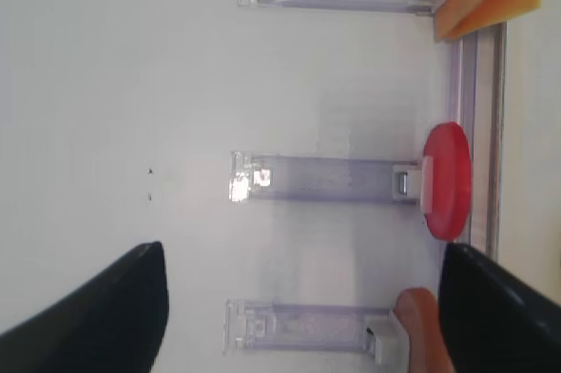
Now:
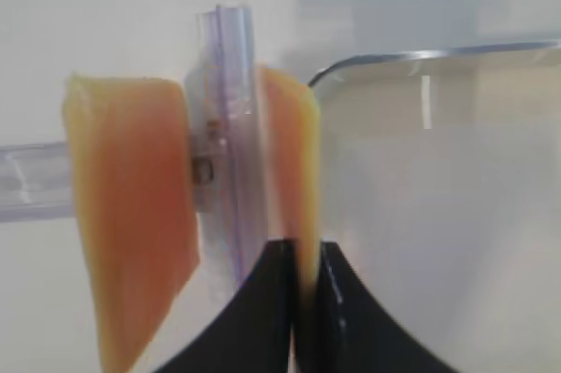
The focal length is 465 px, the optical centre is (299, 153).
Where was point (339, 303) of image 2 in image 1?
on the gripper
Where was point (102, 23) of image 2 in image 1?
out of view
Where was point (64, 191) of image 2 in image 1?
out of view
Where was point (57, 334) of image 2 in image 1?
[327, 87]
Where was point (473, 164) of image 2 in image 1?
out of view
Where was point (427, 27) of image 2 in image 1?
out of view
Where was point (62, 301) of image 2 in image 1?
[335, 65]
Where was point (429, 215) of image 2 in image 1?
[560, 37]
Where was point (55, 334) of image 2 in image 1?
[325, 87]
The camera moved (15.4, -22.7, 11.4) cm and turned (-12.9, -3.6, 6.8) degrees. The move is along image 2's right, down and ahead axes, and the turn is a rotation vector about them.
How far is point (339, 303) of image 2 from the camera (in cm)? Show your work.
Match in image 1: it moves with the camera, so can't triangulate
Depth ≈ 8.6 cm
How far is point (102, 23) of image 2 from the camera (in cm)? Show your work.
Match in image 1: out of view, so can't triangulate
Depth ≈ 19.8 cm
